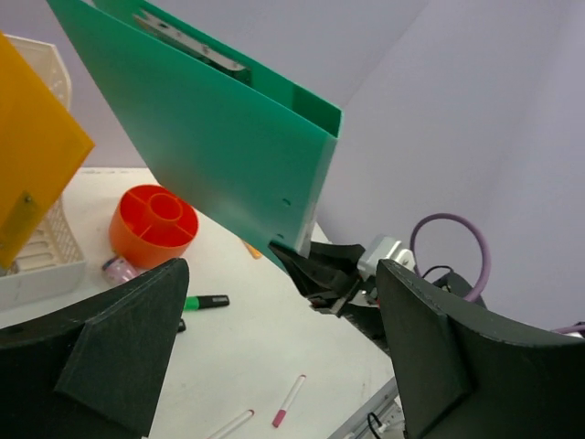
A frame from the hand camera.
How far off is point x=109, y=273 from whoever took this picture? Estimated at 59.3 centimeters.
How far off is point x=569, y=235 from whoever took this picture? Estimated at 74.7 centimeters.
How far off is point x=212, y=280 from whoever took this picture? Estimated at 75.1 centimeters.
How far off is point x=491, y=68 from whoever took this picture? Estimated at 81.4 centimeters.
